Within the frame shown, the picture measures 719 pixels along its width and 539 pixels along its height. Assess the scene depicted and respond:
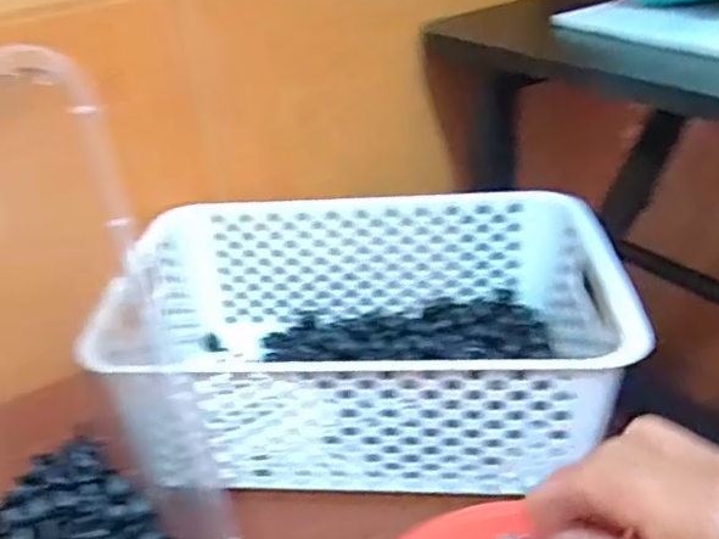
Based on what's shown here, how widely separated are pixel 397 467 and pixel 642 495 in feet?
0.678

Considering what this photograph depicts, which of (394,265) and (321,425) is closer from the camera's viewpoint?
(321,425)

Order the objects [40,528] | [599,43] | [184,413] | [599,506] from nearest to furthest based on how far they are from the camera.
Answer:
1. [599,506]
2. [40,528]
3. [184,413]
4. [599,43]

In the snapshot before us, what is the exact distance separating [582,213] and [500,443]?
17.8 centimetres

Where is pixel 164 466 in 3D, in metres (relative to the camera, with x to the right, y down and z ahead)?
(-0.120, 0.122, 0.434)

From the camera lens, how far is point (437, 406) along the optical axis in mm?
398

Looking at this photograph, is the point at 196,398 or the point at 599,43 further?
the point at 599,43

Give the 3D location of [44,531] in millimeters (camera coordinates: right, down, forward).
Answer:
(-169, 141, 370)

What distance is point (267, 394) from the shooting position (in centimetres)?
40.3

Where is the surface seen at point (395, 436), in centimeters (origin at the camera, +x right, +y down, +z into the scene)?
(2.0, 9.5, 41.3)

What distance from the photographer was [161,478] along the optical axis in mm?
433

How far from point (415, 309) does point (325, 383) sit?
197 millimetres

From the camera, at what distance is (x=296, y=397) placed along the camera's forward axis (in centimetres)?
40.3

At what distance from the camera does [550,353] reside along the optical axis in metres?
0.525

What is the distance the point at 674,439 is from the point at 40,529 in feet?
1.019

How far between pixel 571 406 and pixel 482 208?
191mm

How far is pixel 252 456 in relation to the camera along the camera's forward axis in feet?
1.427

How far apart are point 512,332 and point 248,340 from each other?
0.207 metres

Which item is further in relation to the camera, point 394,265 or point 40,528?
point 394,265

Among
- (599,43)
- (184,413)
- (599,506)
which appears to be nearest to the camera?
(599,506)

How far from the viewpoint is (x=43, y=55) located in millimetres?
248

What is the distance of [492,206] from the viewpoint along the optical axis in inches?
21.47

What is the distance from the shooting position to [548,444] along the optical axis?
40.8 cm
